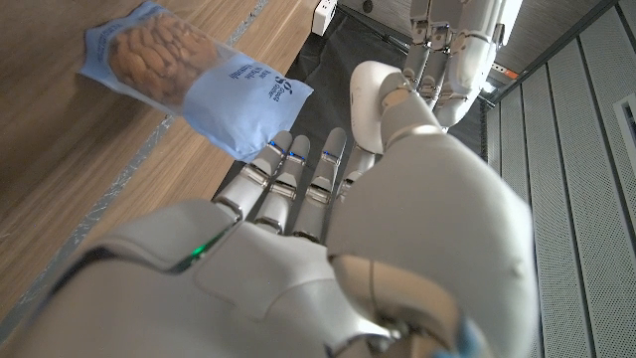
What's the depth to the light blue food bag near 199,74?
20.2 cm.
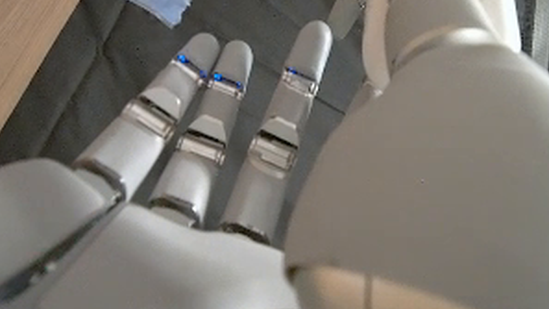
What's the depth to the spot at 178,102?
13.1 cm.
